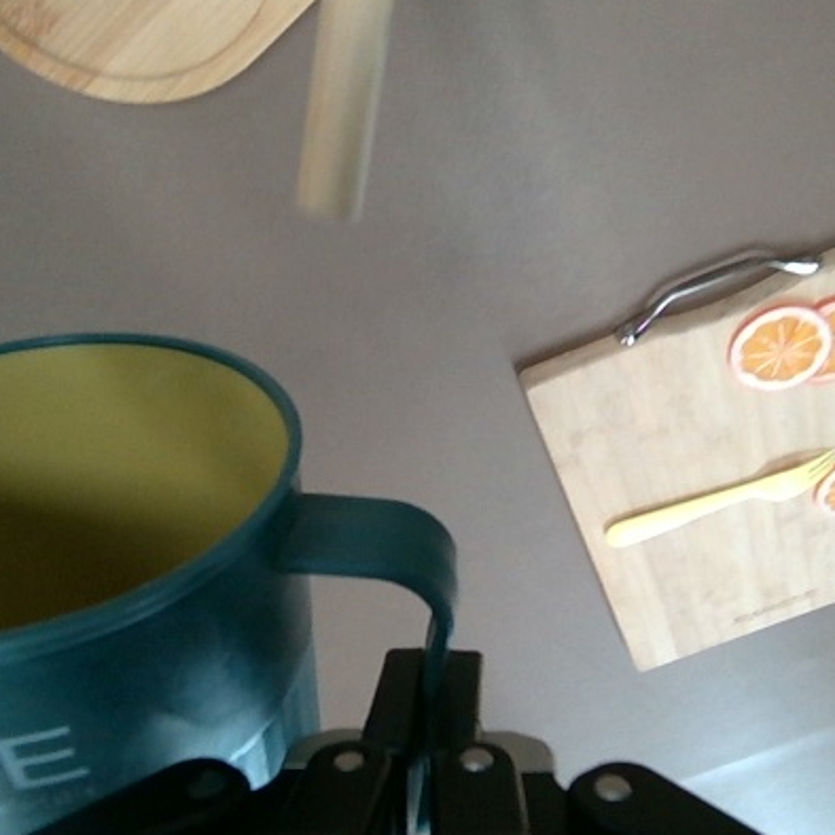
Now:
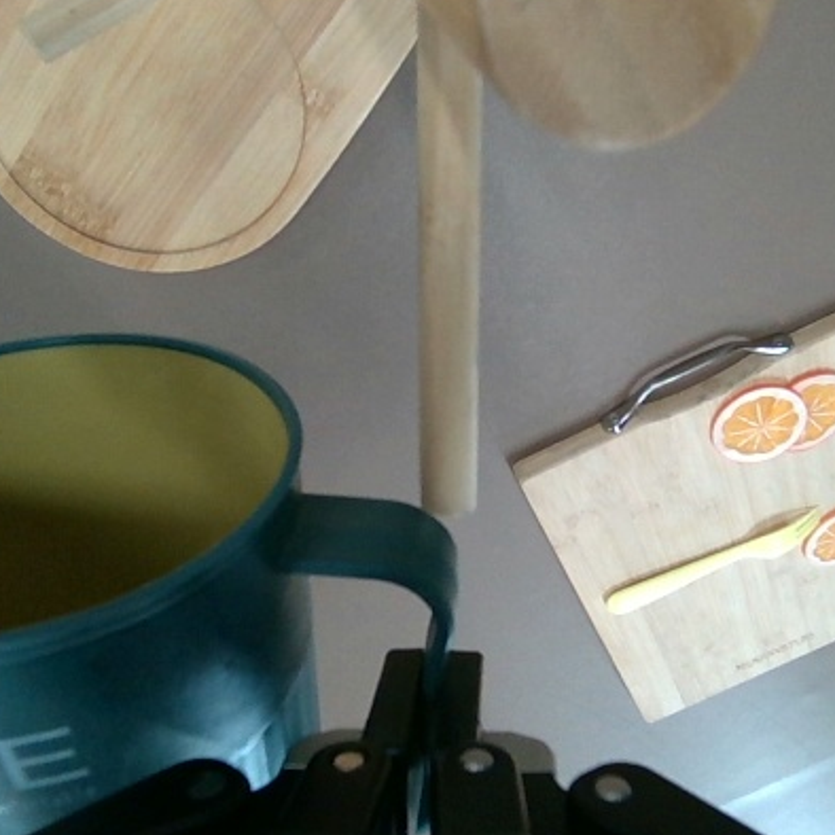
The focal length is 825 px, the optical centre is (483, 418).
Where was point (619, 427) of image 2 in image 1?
[634, 337]
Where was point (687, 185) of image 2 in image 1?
[725, 72]
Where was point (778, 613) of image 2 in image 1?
[783, 564]
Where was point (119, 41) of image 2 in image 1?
out of view
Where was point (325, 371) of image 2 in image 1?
[330, 247]
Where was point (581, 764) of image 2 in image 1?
[568, 711]
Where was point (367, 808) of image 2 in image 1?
on the gripper
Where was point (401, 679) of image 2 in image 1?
on the gripper
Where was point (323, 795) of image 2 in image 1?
on the gripper
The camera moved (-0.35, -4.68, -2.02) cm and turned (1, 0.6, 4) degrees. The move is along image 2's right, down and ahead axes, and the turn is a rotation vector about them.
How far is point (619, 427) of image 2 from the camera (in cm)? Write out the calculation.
In image 1: (634, 337)
Lens distortion: small
With the camera's turn undone = (634, 337) rotated by (-1, -0.6, -4) degrees = (619, 342)
Shift in y = 342 − 427 = -85 px
Pixels from centre = 342 − 418 = -76 px
Depth = (focal length × move down − pixels from centre × move ahead) ÷ shift = (825 × (-4.68) − (-76) × (-2.02)) ÷ (-85) = (-3861 − 153.52) ÷ (-85) = -4014.52 ÷ (-85) = 47.2 cm
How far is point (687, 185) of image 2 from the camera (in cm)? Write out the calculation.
In image 1: (725, 72)
Lens distortion: small
With the camera's turn undone = (725, 72) rotated by (-1, -0.6, -4) degrees = (690, 74)
Shift in y = 74 − 185 = -111 px
Pixels from centre = 74 − 418 = -344 px
Depth = (focal length × move down − pixels from centre × move ahead) ÷ shift = (825 × (-4.68) − (-344) × (-2.02)) ÷ (-111) = (-3861 − 694.88) ÷ (-111) = -4555.88 ÷ (-111) = 41.0 cm
